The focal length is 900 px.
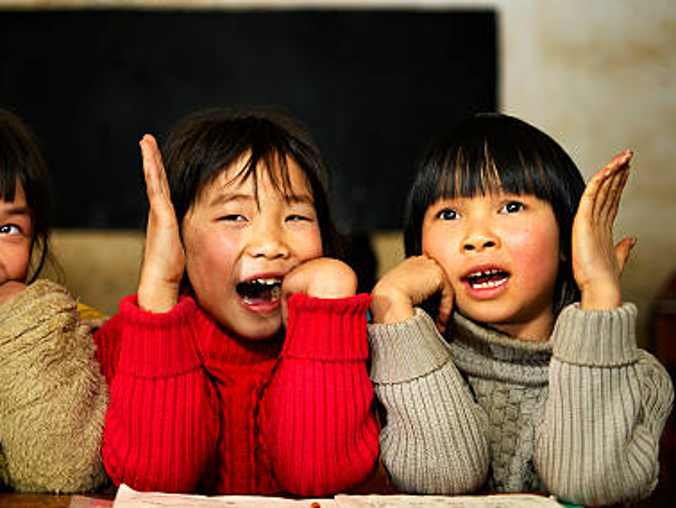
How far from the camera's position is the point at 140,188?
16.9ft

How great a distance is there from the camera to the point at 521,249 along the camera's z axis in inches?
48.0

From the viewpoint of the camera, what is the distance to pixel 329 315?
42.1 inches

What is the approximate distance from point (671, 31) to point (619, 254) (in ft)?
15.8

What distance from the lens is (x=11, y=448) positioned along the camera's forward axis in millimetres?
1040

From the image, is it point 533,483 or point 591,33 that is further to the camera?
point 591,33

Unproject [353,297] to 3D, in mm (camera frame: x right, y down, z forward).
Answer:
(17, 52, 1078)

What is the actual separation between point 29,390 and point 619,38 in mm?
5166

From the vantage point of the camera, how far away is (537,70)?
5.49m

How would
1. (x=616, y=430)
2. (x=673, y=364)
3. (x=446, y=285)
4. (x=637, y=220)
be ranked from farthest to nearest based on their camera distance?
(x=637, y=220), (x=673, y=364), (x=446, y=285), (x=616, y=430)

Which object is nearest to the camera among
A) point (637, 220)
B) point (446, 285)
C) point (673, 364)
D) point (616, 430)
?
point (616, 430)

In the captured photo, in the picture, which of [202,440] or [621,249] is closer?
[202,440]

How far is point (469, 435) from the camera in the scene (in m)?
1.08

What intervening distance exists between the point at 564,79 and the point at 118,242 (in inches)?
111

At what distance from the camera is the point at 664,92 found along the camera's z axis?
559 centimetres

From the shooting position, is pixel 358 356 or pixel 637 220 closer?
pixel 358 356

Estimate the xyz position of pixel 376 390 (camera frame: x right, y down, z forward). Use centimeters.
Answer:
(5, 17, 112)

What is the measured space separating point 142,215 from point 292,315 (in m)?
4.16

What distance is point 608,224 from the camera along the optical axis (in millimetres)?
1197

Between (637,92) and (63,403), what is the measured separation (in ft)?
16.7

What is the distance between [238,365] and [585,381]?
0.46m

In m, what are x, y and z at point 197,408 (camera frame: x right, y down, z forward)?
(-0.17, 0.18, 1.06)

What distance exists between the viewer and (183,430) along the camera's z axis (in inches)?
41.2
